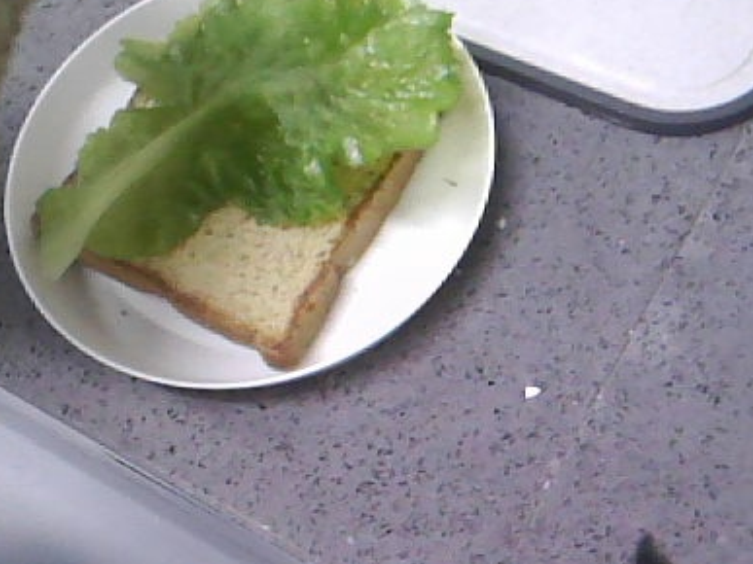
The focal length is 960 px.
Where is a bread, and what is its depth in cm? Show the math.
Location: (261, 284)
Endpoints: (253, 219), (297, 363)
Apparent size = sqrt((297 - 253)**2 + (363 - 219)**2) = 151 px
Real size ~ 5.5 cm
Depth = focal length * real size / apparent size = 960 * 5.5 / 151 = 35.0 cm
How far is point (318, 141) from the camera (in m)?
0.32
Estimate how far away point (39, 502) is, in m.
1.29
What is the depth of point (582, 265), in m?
0.34
